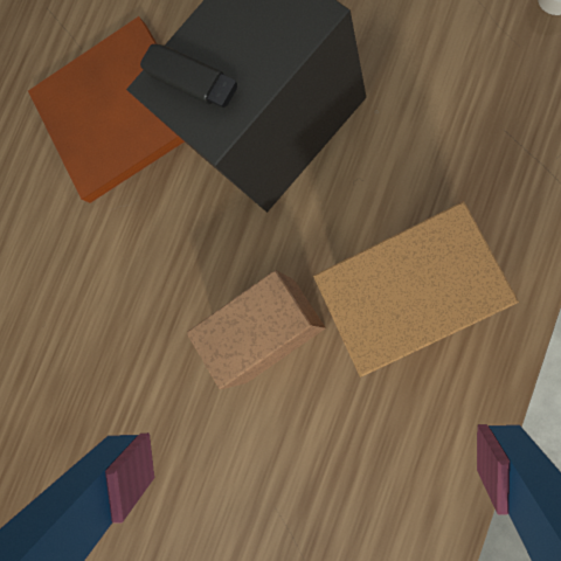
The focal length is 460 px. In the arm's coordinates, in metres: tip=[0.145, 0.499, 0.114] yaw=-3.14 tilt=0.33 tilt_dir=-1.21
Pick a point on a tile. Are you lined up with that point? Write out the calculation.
Tile: pixel (103, 113)
Spot straight below the gripper: (377, 381)
Error right in the image ≈ -0.188 m
Error up in the image ≈ 0.190 m
Image right, in the arm's axes = (cos(yaw), sin(yaw)) = (cos(-3.14), sin(-3.14)) = (-1.000, -0.002)
Image up, in the arm's axes = (-sin(yaw), cos(yaw)) = (0.002, -1.000)
Move = error right × image right + error up × image up = -0.188 × (-1.000, -0.002) + 0.190 × (0.002, -1.000) = (0.188, -0.190) m
Goal = tip + move = (0.145, 0.499) + (0.188, -0.190) = (0.333, 0.309) m
Distance to move = √(0.188² + (-0.190)²) = 0.267 m
Lined up (within 0.02 m)? 0.267 ≥ 0.02, so no
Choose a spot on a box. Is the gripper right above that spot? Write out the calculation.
Box: pixel (414, 289)
Spot straight below the gripper: (377, 381)
Error right in the image ≈ 0.024 m
Error up in the image ≈ 0.045 m
Image right, in the arm's axes = (cos(yaw), sin(yaw)) = (cos(-3.14), sin(-3.14)) = (-1.000, -0.002)
Image up, in the arm's axes = (-sin(yaw), cos(yaw)) = (0.002, -1.000)
Move = error right × image right + error up × image up = 0.024 × (-1.000, -0.002) + 0.045 × (0.002, -1.000) = (-0.024, -0.045) m
Goal = tip + move = (0.145, 0.499) + (-0.024, -0.045) = (0.121, 0.454) m
Distance to move = √((-0.024)² + (-0.045)²) = 0.051 m
Lined up (within 0.02 m)? 0.051 ≥ 0.02, so no
